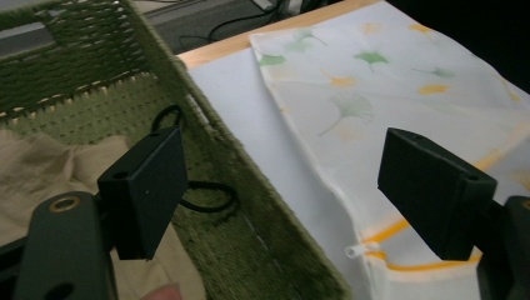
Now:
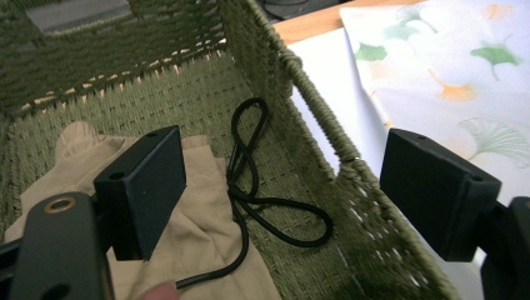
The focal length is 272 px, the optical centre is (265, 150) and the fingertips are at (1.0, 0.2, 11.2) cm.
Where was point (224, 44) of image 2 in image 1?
[146, 66]
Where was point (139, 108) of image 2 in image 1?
[69, 123]
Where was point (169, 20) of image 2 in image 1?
[91, 48]
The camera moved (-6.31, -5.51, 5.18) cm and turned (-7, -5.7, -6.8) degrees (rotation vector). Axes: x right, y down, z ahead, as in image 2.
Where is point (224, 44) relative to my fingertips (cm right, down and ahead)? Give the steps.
Same point in image 1: (146, 66)
Lens distortion: small
Corrected for the turn = (146, 66) rotated by (7, 5.7, 6.8) degrees = (185, 20)
Shift in x = 185 - 224 = -39 px
Pixels from centre = 185 - 265 = -80 px
Depth = (focal length × move right - pixels from centre × move ahead) / shift = (272 × (-6.31) - (-80) × 5.18) / (-39) = (-1716.32 - (-414.4)) / (-39) = -1301.92 / (-39) = 33.4 cm
Right of the camera = (x - centre x) × depth / focal length = (224 - 265) × 33.4 / 272 = -5.0 cm
Down from the camera = (y - centre y) × depth / focal length = (44 - 150) × 33.4 / 272 = -13.0 cm
Offset = (right, down, depth) - fingertips = (-5.0, -13.0, 33.4) - (1.0, 0.2, 11.2) = (-6.0, -13.2, 22.2) cm
Would the fingertips close on that exact spot? no
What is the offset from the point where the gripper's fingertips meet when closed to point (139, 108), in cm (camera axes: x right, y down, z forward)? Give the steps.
Same point in image 1: (69, 123)
Lens distortion: small
Corrected for the turn = (69, 123) rotated by (7, 5.7, 6.8) degrees = (110, 71)
Shift in y = 71 - 108 = -37 px
Pixels from centre = 71 - 150 = -79 px
Depth = (focal length × move down - pixels from centre × move ahead) / shift = (272 × (-5.51) - (-79) × 5.18) / (-37) = (-1498.72 - (-409.22)) / (-37) = -1089.5 / (-37) = 29.4 cm
Right of the camera = (x - centre x) × depth / focal length = (139 - 265) × 29.4 / 272 = -13.6 cm
Down from the camera = (y - centre y) × depth / focal length = (108 - 150) × 29.4 / 272 = -4.5 cm
Offset = (right, down, depth) - fingertips = (-13.6, -4.5, 29.4) - (1.0, 0.2, 11.2) = (-14.6, -4.7, 18.2) cm
Would the fingertips close on that exact spot? no
